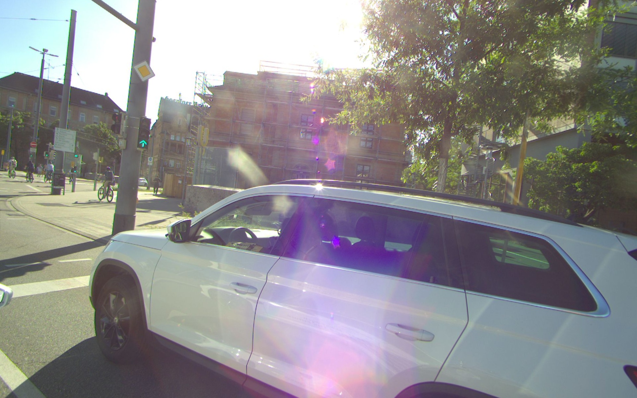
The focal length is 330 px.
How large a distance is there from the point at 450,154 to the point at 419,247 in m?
3.28

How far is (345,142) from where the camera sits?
33090 mm

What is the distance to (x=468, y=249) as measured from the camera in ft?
5.24

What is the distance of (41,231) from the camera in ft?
28.0

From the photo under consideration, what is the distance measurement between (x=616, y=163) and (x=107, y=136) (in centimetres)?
8281

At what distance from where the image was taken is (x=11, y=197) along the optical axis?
16080mm

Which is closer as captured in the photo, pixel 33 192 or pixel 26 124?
pixel 33 192

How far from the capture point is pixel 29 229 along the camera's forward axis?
28.1 ft

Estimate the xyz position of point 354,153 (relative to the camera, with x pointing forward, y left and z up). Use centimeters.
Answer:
(3302, -351, 533)

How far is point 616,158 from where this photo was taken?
55.7 ft

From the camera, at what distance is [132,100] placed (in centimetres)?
870

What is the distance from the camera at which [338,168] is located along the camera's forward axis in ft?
109

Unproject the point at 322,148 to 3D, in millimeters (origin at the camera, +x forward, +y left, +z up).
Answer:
(32178, -271, 5589)

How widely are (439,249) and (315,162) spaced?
3077 centimetres

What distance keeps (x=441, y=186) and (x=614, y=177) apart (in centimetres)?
1860

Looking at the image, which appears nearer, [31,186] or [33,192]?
[33,192]

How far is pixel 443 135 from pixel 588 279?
381 cm

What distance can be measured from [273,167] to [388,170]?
11.4 m

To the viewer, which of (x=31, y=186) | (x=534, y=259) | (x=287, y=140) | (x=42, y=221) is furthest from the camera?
(x=287, y=140)

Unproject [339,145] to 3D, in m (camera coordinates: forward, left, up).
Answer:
(32.26, -1.90, 5.91)

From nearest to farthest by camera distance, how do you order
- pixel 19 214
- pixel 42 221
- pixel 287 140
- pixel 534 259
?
1. pixel 534 259
2. pixel 42 221
3. pixel 19 214
4. pixel 287 140

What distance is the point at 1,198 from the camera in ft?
49.4

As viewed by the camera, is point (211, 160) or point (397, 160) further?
point (397, 160)
